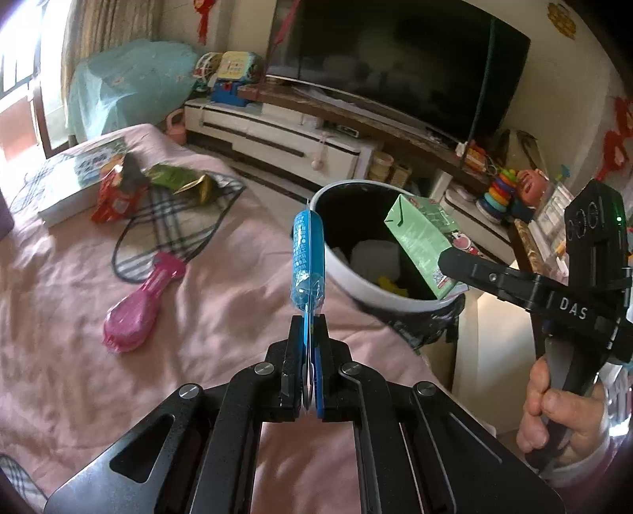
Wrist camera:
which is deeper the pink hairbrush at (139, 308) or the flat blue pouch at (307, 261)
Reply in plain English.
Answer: Between the pink hairbrush at (139, 308) and the flat blue pouch at (307, 261), the more distant from the lens is the pink hairbrush.
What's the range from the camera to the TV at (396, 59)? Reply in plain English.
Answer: The depth of the TV at (396, 59) is 76.4 centimeters.
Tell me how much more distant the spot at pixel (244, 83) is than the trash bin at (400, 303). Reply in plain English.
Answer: From the viewpoint, the spot at pixel (244, 83) is farther than the trash bin at (400, 303) by approximately 88.9 centimeters.
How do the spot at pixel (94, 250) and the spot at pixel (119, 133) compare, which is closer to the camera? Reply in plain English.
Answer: Comparing how far the spot at pixel (94, 250) and the spot at pixel (119, 133) are from the camera, the nearer is the spot at pixel (94, 250).
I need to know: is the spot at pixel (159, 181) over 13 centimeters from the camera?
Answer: yes
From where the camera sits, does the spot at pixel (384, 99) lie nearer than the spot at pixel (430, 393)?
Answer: no
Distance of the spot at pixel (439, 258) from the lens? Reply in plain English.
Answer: The camera sees the spot at pixel (439, 258) at a depth of 13.5 centimeters.
